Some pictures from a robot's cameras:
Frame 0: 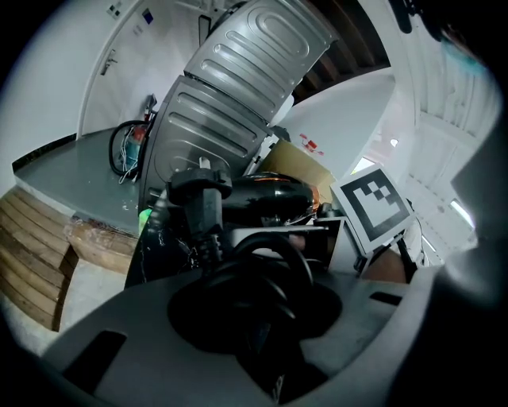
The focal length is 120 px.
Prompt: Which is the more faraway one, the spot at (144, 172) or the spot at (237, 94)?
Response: The spot at (144, 172), I'd say.

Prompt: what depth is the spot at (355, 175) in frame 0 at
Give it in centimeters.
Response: I'd say 8.8 cm.

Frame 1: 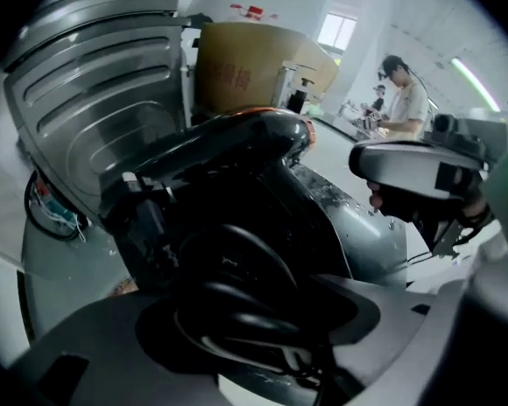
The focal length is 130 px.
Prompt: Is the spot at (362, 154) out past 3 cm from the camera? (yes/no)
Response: Yes

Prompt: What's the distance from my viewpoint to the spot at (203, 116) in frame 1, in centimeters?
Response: About 72.7 cm.

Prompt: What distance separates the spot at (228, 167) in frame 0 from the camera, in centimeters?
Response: The camera is 61.3 cm from the spot at (228, 167) in frame 0.

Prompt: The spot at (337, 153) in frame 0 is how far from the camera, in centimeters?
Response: About 98.1 cm from the camera.

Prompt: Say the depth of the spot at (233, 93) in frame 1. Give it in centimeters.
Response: Roughly 48.6 cm.

